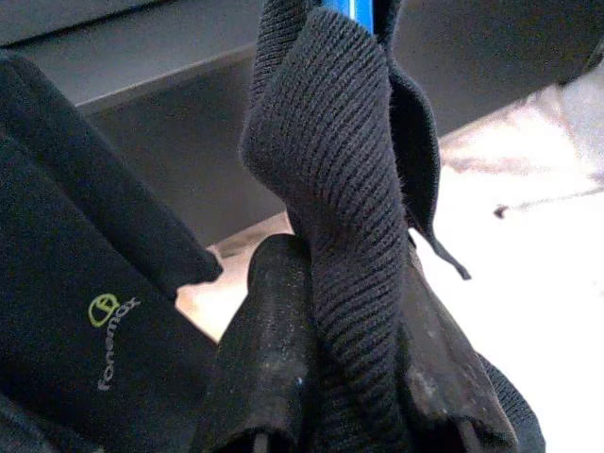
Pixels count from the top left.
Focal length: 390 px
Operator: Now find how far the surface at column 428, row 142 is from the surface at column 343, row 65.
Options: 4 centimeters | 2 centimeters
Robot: 4 centimeters
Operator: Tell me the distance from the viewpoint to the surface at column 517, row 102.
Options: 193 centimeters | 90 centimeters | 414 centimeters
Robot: 90 centimeters
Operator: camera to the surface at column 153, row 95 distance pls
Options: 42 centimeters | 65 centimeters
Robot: 42 centimeters
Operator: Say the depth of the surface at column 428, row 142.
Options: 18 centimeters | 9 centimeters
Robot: 9 centimeters
